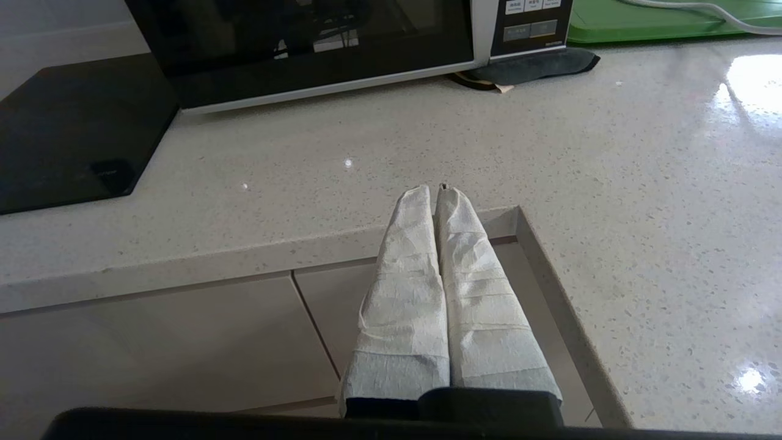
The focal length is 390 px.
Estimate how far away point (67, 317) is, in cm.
37.9
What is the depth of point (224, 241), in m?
0.358
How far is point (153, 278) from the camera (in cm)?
36.1
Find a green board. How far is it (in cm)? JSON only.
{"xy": [606, 20], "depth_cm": 56.0}
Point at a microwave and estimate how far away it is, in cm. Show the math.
Position in the image: (248, 52)
Opposite edges: (154, 56), (515, 56)
Size in the image = 515 - 154 = 361 px
Real size: about 42.2 cm
Depth = focal length * real size / size in the image = 390 * 42.2 / 361 = 45.6 cm
